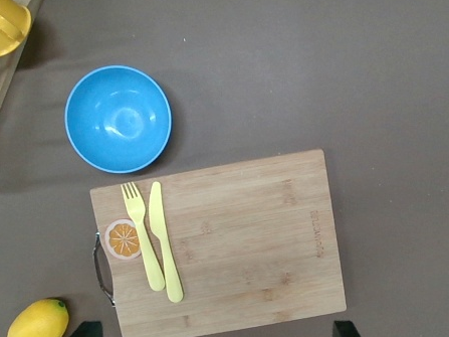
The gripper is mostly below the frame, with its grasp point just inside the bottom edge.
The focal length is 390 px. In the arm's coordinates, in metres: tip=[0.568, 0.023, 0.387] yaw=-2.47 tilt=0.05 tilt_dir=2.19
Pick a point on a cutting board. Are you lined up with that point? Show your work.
Cutting board: pixel (225, 243)
Going straight down, the gripper lands at: (236, 189)
Error right in the picture ≈ -0.018 m
Error up in the picture ≈ -0.077 m
Picture right, in the arm's axes = (cos(yaw), sin(yaw)) = (cos(-2.47), sin(-2.47)) = (-0.783, -0.622)
Picture up, in the arm's axes = (-sin(yaw), cos(yaw)) = (0.622, -0.783)
Move = error right · picture right + error up · picture up = -0.018 · (-0.783, -0.622) + (-0.077) · (0.622, -0.783) = (-0.034, 0.071) m
Goal = tip + move = (0.568, 0.023) + (-0.034, 0.071) = (0.534, 0.094) m
Distance to move = √((-0.034)² + 0.071²) = 0.079 m
Lined up (within 0.02 m)? 0.079 ≥ 0.02, so no
